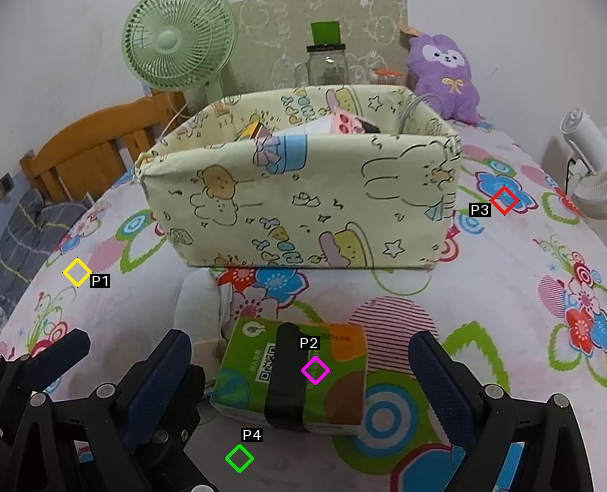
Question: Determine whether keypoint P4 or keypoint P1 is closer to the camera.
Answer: keypoint P4

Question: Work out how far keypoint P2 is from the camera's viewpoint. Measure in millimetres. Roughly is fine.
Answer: 120 millimeters

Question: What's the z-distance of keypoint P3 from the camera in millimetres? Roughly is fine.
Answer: 232 millimeters

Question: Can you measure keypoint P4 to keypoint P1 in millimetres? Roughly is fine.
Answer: 267 millimeters

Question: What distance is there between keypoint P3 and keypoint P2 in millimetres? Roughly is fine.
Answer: 260 millimeters

